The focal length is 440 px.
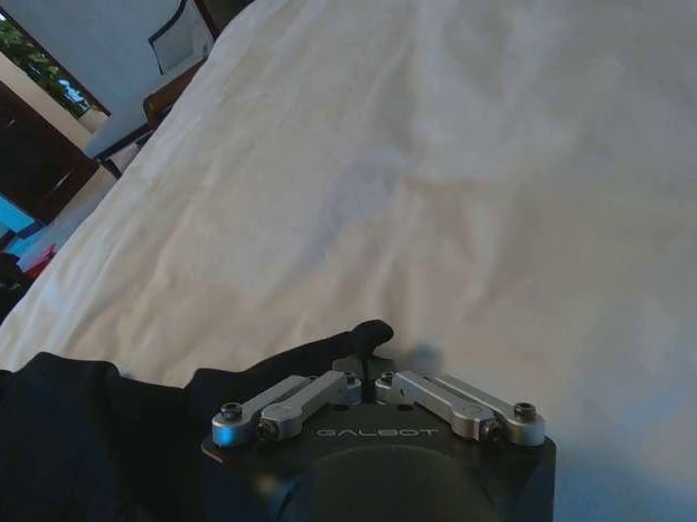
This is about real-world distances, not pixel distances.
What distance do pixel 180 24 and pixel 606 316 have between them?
371.4 centimetres

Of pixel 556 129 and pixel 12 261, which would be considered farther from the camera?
pixel 12 261

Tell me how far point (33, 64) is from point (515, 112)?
5.592 metres

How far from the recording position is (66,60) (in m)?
3.649

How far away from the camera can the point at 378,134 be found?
0.375 metres

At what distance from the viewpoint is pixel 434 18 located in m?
0.450

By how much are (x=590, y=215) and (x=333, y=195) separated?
7.66 inches

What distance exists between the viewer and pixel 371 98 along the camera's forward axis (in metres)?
0.421

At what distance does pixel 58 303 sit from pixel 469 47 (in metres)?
0.547

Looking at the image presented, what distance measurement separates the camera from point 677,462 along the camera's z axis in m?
0.143

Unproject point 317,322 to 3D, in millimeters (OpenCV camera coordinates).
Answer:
(-20, 40, 283)

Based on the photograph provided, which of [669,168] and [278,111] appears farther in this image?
[278,111]

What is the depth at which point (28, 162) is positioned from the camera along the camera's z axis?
4.080 meters

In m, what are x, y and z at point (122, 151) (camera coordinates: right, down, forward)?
(-2.082, -1.011, 3.989)

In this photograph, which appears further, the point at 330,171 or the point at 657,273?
the point at 330,171

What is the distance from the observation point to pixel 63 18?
3.388m

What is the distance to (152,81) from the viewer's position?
12.015 feet
